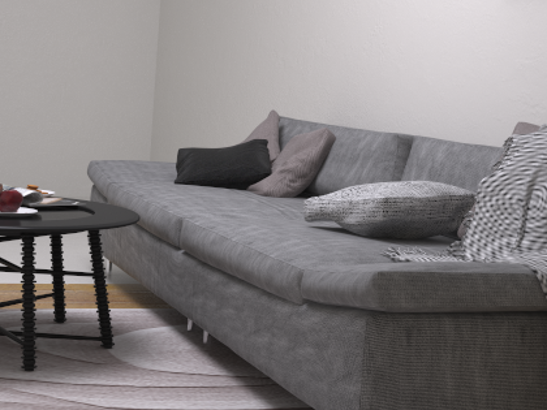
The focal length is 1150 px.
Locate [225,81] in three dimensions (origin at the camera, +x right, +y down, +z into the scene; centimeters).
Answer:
(-30, -77, 715)

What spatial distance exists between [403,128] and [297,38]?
1.34m

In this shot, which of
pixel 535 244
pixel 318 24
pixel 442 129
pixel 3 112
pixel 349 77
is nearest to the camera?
pixel 535 244

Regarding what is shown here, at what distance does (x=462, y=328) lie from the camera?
2.68 m

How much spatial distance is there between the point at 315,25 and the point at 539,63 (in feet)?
6.68

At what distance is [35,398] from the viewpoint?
3122 millimetres

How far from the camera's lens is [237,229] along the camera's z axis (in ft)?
11.8

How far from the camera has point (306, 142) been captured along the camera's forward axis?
187 inches

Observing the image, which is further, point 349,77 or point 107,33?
point 107,33

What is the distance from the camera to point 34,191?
12.5 feet

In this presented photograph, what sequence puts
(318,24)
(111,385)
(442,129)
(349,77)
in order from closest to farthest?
(111,385) < (442,129) < (349,77) < (318,24)

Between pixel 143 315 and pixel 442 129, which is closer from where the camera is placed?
pixel 143 315

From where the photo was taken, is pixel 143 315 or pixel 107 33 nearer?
pixel 143 315

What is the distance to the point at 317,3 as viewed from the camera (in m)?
5.83

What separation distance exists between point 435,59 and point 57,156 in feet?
14.7

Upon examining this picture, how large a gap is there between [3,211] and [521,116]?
182cm

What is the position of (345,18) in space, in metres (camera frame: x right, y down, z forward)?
(0.35, -0.89, 5.49)

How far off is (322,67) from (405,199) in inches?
96.3

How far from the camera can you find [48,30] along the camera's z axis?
8.39 metres

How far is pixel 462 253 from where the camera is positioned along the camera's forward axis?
330 centimetres

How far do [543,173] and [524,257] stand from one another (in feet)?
1.02

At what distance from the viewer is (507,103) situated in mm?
4169

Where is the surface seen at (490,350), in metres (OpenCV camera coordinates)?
(0.50, 0.34, 2.71)
